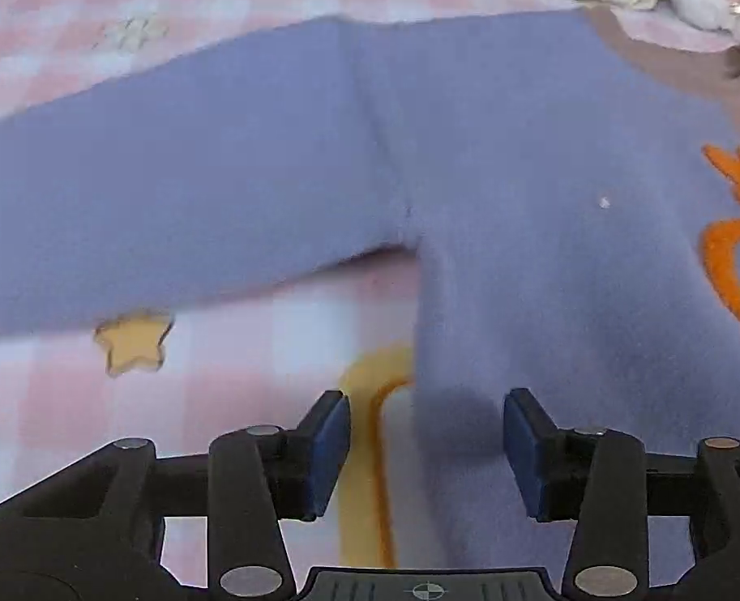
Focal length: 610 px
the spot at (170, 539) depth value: 0.142 meters
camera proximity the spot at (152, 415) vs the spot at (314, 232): the spot at (152, 415)
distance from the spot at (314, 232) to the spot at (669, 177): 0.153 meters
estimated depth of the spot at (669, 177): 0.234 meters
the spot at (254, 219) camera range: 0.201 meters
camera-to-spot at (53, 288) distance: 0.182 meters
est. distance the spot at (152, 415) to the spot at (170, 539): 0.036 meters
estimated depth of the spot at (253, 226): 0.200 meters
